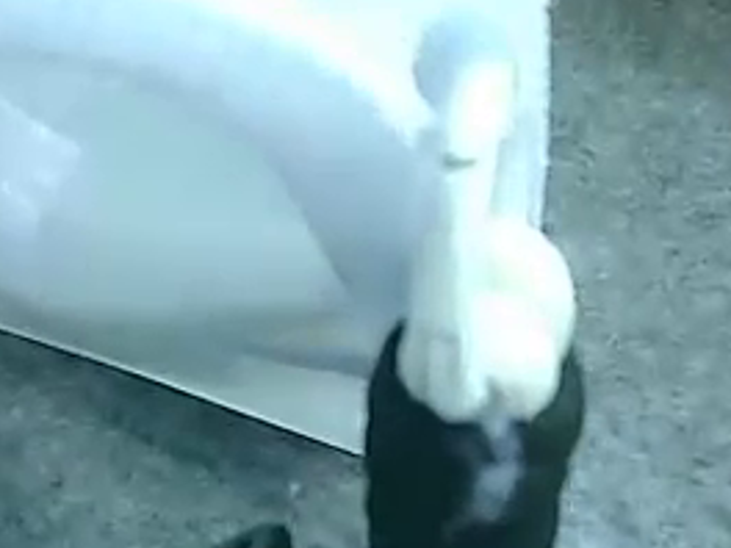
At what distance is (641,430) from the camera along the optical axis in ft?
0.88

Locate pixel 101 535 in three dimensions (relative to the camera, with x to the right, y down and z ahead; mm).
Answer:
(-52, 52, 246)

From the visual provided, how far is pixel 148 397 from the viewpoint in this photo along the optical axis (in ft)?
0.88

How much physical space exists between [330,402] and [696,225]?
0.349ft

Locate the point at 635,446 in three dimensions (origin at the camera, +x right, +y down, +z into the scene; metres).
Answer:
(0.058, 0.037, 0.265)

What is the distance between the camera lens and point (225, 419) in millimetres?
265

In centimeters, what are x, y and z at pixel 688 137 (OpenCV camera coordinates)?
(8.5, -3.6, 33.1)

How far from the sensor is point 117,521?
0.25m

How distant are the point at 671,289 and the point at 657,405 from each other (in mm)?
35

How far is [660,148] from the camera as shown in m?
0.33

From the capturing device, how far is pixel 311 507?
0.827 ft

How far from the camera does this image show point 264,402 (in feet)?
0.88

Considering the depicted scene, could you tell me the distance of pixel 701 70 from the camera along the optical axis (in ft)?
1.14

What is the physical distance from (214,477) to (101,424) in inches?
1.09

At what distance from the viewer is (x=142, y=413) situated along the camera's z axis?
26.5 cm
